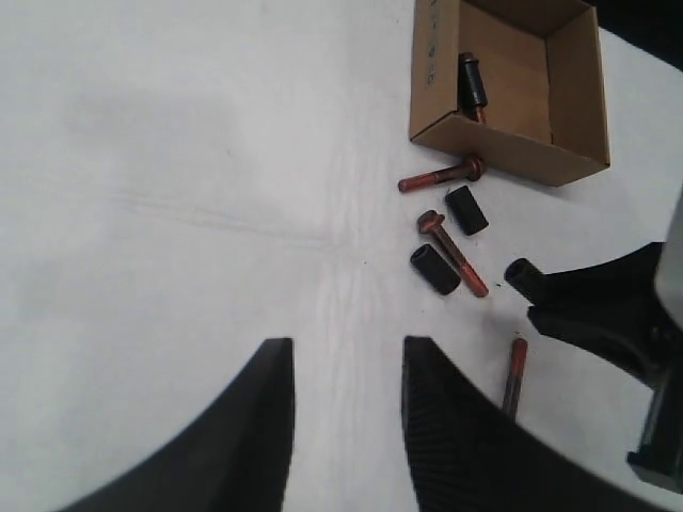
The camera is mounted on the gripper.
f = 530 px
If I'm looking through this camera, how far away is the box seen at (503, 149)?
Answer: 39.0 centimetres
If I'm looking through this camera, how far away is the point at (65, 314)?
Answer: 26.1 centimetres
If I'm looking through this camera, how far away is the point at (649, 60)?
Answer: 57.0 centimetres
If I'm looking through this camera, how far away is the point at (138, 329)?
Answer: 27.5 centimetres
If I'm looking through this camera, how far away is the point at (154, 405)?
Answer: 26.9 centimetres
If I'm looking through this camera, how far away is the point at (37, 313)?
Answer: 25.6 centimetres
